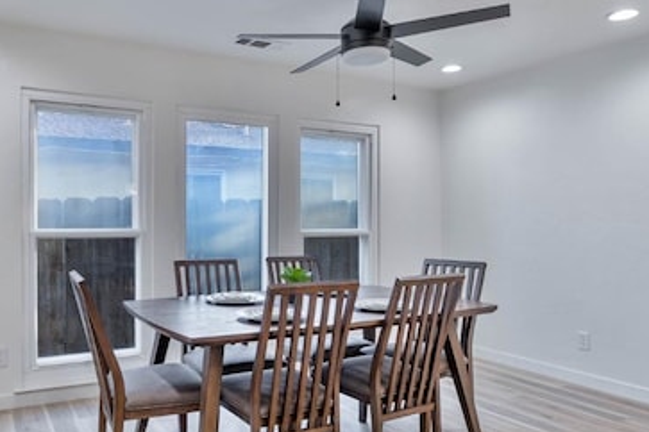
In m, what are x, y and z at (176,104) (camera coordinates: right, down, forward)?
(-1.12, -0.84, 4.06)

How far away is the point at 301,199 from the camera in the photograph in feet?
15.7

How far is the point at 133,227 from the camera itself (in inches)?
154

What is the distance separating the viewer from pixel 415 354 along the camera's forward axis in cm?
283

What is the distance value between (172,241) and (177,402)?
181 centimetres

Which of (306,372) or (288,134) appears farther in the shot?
(288,134)

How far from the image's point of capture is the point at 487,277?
524 centimetres

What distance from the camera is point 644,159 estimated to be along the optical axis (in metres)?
4.22

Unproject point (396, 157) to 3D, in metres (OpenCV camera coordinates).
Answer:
(0.63, -0.54, 5.36)

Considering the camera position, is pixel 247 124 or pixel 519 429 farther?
pixel 247 124

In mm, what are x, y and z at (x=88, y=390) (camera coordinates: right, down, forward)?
(-1645, 1216, 3668)

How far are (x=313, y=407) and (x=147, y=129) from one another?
2.41m

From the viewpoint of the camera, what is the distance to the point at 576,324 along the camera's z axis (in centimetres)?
457

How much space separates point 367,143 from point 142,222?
226cm

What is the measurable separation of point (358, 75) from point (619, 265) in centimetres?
247

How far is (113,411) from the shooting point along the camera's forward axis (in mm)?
2319

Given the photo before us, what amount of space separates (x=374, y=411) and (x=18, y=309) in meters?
2.35

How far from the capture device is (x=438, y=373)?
9.71 ft

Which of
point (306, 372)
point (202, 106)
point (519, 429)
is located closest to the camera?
point (306, 372)

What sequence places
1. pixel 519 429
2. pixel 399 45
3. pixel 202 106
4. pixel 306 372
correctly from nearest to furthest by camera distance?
pixel 306 372 < pixel 399 45 < pixel 519 429 < pixel 202 106

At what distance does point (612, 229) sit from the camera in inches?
173

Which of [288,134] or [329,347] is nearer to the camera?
[329,347]

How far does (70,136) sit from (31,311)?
123cm
